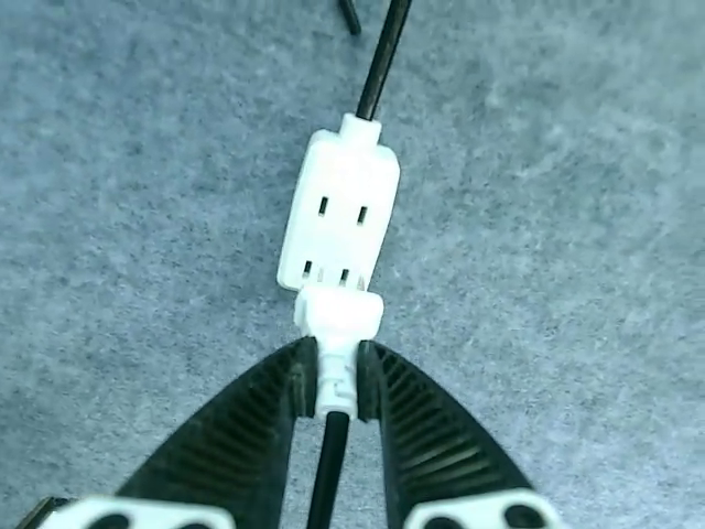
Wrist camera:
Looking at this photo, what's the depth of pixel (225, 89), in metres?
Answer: 0.154 metres
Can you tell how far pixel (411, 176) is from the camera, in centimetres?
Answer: 16.5 centimetres
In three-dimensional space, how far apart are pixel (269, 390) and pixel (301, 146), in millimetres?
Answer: 85 millimetres
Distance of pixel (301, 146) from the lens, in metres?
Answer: 0.161 metres
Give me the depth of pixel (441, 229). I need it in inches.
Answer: 6.8 inches
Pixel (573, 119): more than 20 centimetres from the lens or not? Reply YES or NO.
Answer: NO
